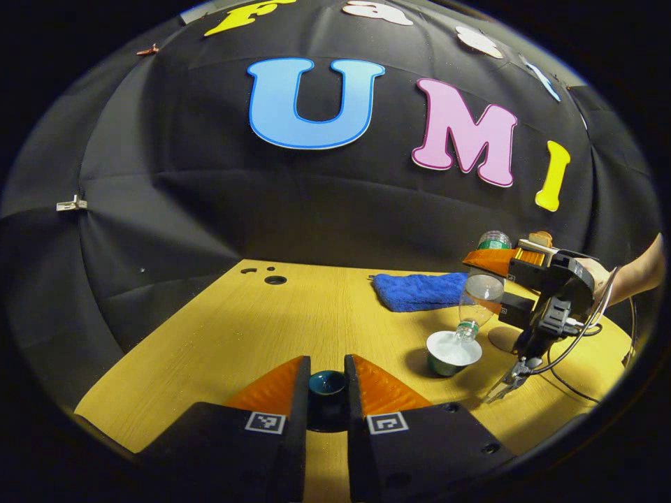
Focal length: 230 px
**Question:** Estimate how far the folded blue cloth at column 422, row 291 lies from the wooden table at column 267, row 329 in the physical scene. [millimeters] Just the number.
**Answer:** 119

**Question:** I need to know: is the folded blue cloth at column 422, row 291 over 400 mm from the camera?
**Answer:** no

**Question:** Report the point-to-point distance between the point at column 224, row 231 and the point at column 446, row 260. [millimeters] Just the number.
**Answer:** 227

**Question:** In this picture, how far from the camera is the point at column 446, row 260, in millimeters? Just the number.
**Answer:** 215

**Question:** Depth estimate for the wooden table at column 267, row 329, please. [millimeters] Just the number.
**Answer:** 115

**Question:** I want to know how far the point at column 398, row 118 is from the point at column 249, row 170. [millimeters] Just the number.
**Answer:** 138

